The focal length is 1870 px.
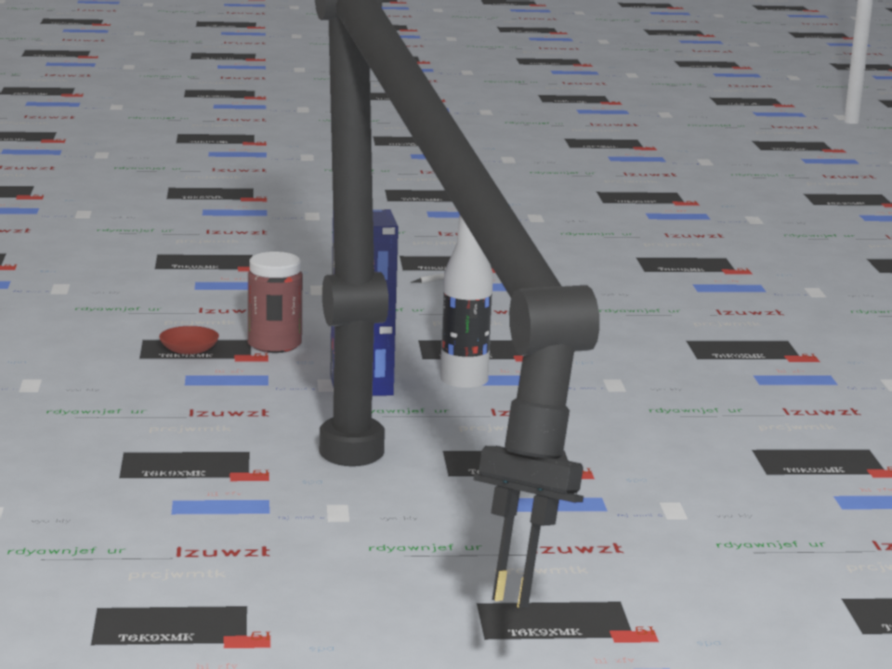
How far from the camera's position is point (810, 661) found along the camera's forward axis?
1.71 meters

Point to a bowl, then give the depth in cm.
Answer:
(189, 338), 241.1 cm

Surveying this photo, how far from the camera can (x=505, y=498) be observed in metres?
1.57

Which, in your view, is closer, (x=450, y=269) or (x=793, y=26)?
(x=450, y=269)

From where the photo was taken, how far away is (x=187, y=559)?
72.71 inches

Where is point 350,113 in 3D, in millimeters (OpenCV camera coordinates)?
(-101, -234, 1976)

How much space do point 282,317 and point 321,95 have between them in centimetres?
145.8

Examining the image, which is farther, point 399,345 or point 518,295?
point 399,345

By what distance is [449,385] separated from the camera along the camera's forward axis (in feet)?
7.57

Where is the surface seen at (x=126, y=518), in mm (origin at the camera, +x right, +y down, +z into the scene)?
(-330, 190, 1929)

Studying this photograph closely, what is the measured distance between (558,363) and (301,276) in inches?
34.47

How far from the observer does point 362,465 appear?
2.07 m

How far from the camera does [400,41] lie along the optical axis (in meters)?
1.87

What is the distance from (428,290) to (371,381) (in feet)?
1.96

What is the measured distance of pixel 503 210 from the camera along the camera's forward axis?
1.65 meters

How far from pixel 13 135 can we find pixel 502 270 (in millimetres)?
1968

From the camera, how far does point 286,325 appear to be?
237.3 centimetres

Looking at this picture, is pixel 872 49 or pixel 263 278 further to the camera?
pixel 872 49
